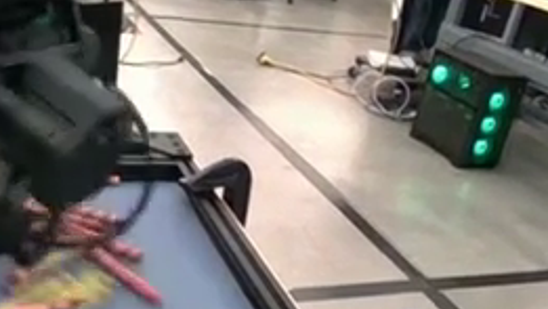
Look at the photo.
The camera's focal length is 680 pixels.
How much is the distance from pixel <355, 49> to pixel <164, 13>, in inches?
roughly 55.9 in
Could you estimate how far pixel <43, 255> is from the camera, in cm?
roughly 50.3 cm
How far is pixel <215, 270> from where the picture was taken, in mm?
roughly 533 mm
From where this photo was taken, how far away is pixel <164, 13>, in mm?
roughly 5101 mm
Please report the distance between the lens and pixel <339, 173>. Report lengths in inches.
roughly 119.5 in
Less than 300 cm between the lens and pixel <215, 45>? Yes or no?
no
